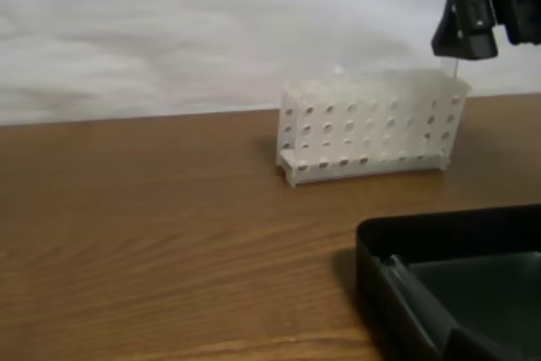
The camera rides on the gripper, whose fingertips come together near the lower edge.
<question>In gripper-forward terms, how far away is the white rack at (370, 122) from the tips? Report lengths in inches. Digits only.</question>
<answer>14.9</answer>
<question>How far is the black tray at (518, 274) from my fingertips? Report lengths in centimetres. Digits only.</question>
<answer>36.3</answer>
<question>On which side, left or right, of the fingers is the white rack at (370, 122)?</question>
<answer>right</answer>
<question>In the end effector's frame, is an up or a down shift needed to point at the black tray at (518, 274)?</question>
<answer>down</answer>
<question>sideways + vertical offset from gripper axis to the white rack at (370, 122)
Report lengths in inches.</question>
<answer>5.4 right, 3.2 down</answer>
